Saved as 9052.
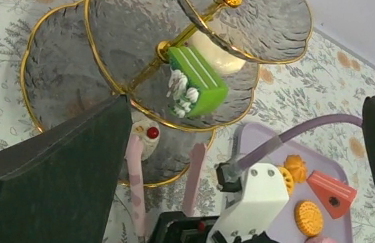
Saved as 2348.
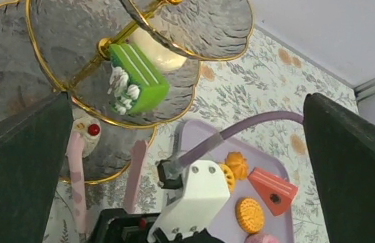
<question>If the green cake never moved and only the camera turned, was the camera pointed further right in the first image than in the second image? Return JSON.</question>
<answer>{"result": "no"}</answer>
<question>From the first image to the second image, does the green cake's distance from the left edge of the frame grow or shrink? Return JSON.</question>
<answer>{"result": "shrink"}</answer>
